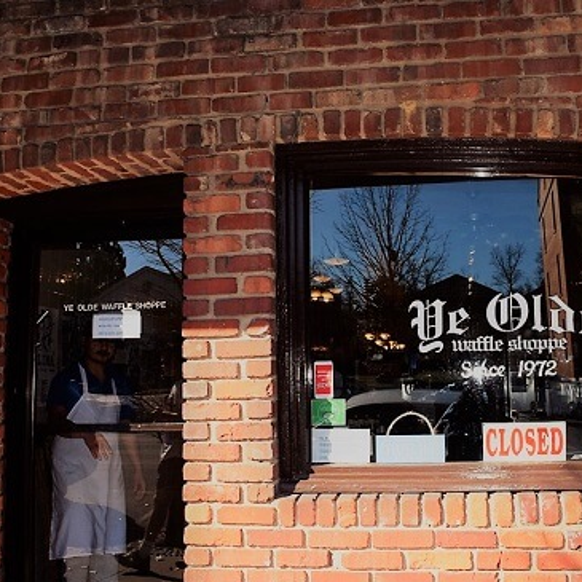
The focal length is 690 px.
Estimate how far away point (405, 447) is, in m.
3.146
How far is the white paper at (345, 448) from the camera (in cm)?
314.3
